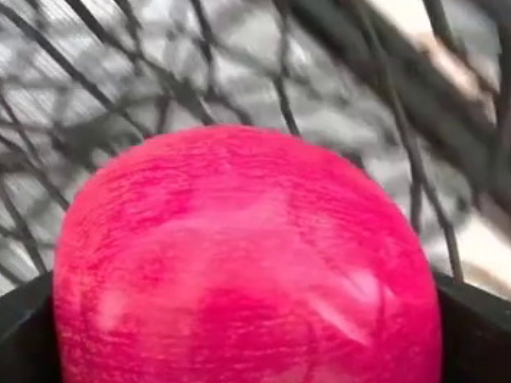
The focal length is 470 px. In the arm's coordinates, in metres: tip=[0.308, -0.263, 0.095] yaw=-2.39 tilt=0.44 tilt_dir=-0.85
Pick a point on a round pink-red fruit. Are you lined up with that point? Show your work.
Round pink-red fruit: at (248, 297)
Going straight down, the gripper lands at: (236, 278)
Error right in the picture ≈ -0.003 m
Error up in the picture ≈ 0.001 m
Picture right, in the arm's axes = (cos(yaw), sin(yaw)) = (cos(-2.39), sin(-2.39)) = (-0.731, -0.683)
Picture up, in the arm's axes = (-sin(yaw), cos(yaw)) = (0.683, -0.731)
Move = error right × picture right + error up × picture up = -0.003 × (-0.731, -0.683) + 0.001 × (0.683, -0.731) = (0.003, 0.001) m
Goal = tip + move = (0.308, -0.263) + (0.003, 0.001) = (0.311, -0.262) m
Distance to move = √(0.003² + 0.001²) = 0.003 m
Lined up (within 0.02 m)? 0.003 < 0.02, so yes
